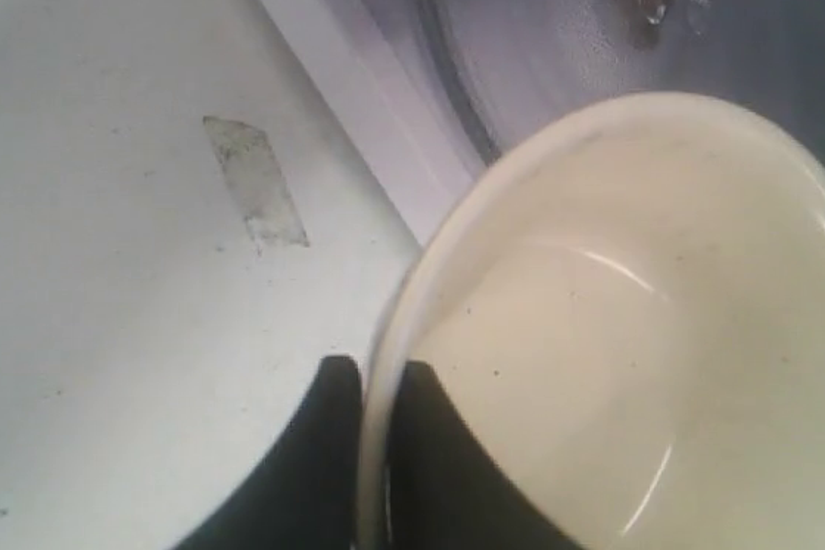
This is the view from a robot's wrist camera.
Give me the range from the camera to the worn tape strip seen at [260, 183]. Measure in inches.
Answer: Roughly 10.2 inches.
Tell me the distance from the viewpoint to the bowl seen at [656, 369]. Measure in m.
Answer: 0.172 metres or so.
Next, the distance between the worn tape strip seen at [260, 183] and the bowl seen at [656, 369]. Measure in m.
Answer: approx 0.148 metres
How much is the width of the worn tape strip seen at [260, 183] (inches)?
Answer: roughly 0.8 inches
